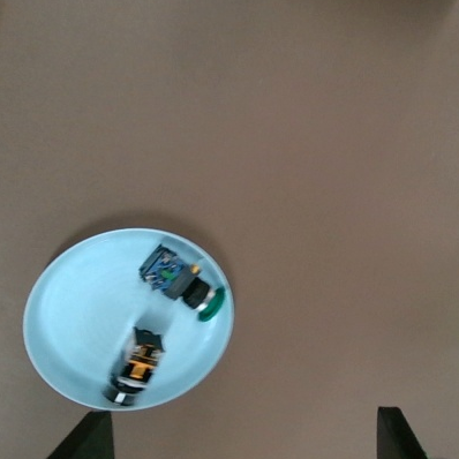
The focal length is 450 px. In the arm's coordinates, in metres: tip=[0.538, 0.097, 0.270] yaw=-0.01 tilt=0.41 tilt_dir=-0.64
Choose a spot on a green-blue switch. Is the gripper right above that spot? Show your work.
Green-blue switch: pixel (180, 280)
Where the gripper would land: (166, 231)
Gap right in the image: about 0.007 m
Gap up in the image: about -0.044 m
Image right, in the arm's axes = (cos(yaw), sin(yaw)) = (cos(-0.01), sin(-0.01)) = (1.000, -0.010)
Image up, in the arm's axes = (-sin(yaw), cos(yaw)) = (0.010, 1.000)
Move = gap right * image right + gap up * image up = 0.007 * (1.000, -0.010) + (-0.044) * (0.010, 1.000) = (0.007, -0.044) m
Target = tip + move = (0.538, 0.097) + (0.007, -0.044) = (0.545, 0.053) m
Length of the move = sqrt(0.007^2 + (-0.044)^2) = 0.045 m
Lined up (within 0.02 m)? 0.045 >= 0.02, so no
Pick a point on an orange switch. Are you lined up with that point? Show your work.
Orange switch: pixel (140, 367)
Where the gripper would land: (166, 231)
Gap right in the image: about -0.037 m
Gap up in the image: about -0.123 m
Image right, in the arm's axes = (cos(yaw), sin(yaw)) = (cos(-0.01), sin(-0.01)) = (1.000, -0.010)
Image up, in the arm's axes = (-sin(yaw), cos(yaw)) = (0.010, 1.000)
Move = gap right * image right + gap up * image up = -0.037 * (1.000, -0.010) + (-0.123) * (0.010, 1.000) = (-0.038, -0.123) m
Target = tip + move = (0.538, 0.097) + (-0.038, -0.123) = (0.500, -0.026) m
Length of the move = sqrt((-0.038)^2 + (-0.123)^2) = 0.129 m
Lined up (within 0.02 m)? 0.129 >= 0.02, so no
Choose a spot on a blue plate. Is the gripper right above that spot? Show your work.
Blue plate: pixel (76, 318)
Where the gripper would land: (166, 231)
Gap right in the image: about -0.087 m
Gap up in the image: about -0.078 m
Image right, in the arm's axes = (cos(yaw), sin(yaw)) = (cos(-0.01), sin(-0.01)) = (1.000, -0.010)
Image up, in the arm's axes = (-sin(yaw), cos(yaw)) = (0.010, 1.000)
Move = gap right * image right + gap up * image up = -0.087 * (1.000, -0.010) + (-0.078) * (0.010, 1.000) = (-0.088, -0.077) m
Target = tip + move = (0.538, 0.097) + (-0.088, -0.077) = (0.450, 0.020) m
Length of the move = sqrt((-0.088)^2 + (-0.077)^2) = 0.117 m
Lined up (within 0.02 m)? 0.117 >= 0.02, so no
